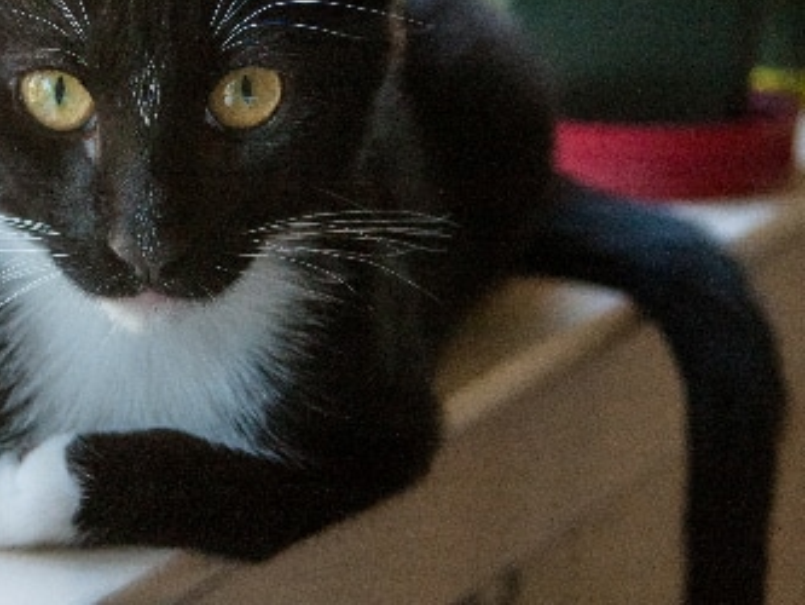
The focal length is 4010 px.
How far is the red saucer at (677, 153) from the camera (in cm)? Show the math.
Edge pixels: (561, 170), (795, 137)
Real span ≈ 6.3 cm
Span in pixels = √((795 - 561)² + (170 - 137)²) = 236 px
Distance from the camera = focal length · real span / span in pixels = 4010 · 6.3 / 236 = 107.0 cm
